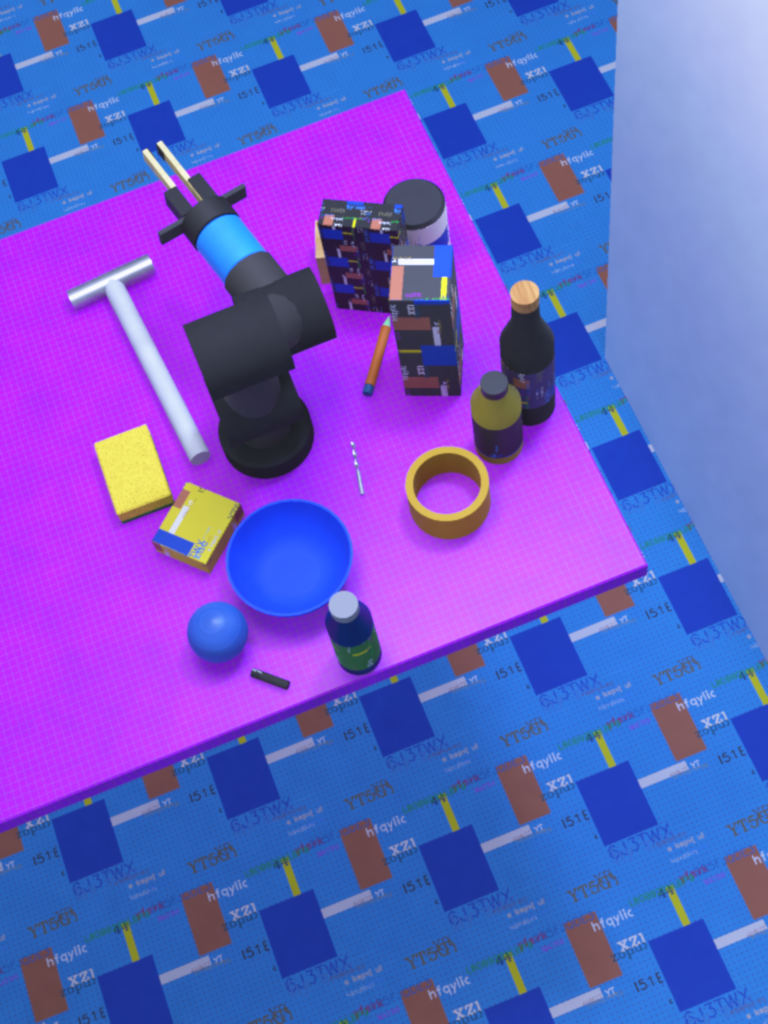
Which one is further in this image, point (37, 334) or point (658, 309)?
point (658, 309)

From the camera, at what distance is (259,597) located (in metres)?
1.784

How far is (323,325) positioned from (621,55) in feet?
2.441

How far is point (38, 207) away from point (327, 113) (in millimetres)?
608

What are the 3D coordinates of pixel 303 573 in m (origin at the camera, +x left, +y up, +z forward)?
(0.090, -0.069, 1.804)

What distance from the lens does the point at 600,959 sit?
96.91 inches

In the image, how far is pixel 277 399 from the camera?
1762 millimetres

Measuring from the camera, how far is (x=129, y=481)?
1852mm

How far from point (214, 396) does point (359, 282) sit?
1.151 ft

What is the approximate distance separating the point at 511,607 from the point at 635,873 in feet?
2.998

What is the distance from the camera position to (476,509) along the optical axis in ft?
5.801

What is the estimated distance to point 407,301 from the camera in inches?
67.47

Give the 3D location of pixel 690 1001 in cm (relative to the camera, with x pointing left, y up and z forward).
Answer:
(-46.1, -73.6, 242.1)

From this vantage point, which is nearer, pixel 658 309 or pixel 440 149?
pixel 658 309

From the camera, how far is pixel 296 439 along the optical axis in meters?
1.845

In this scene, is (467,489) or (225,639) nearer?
(225,639)

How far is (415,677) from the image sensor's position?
106.02 inches
